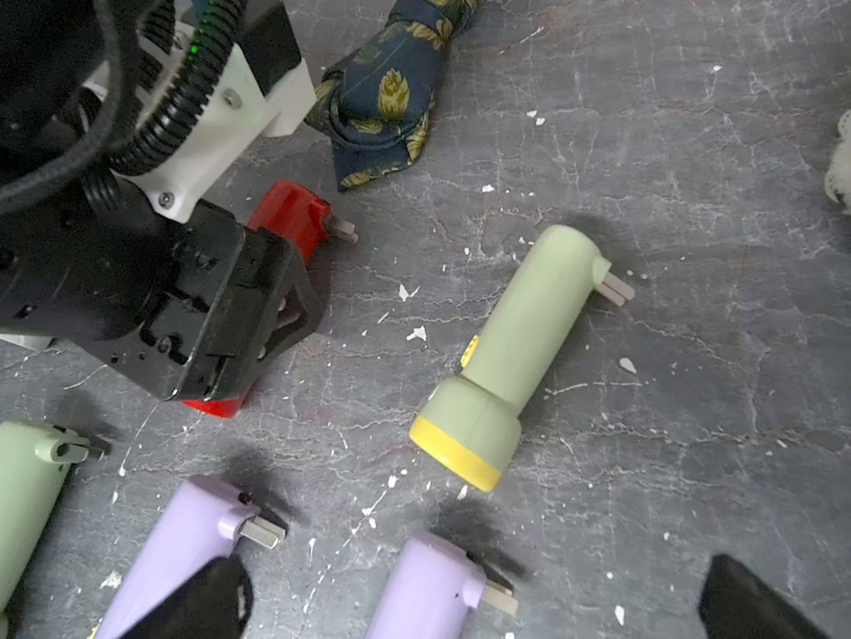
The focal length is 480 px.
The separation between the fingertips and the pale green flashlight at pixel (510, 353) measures 0.123 meters.
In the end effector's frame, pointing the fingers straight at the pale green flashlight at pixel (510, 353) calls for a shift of 0.011 meters right and 0.025 meters down.
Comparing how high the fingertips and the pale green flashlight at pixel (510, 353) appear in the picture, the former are lower.
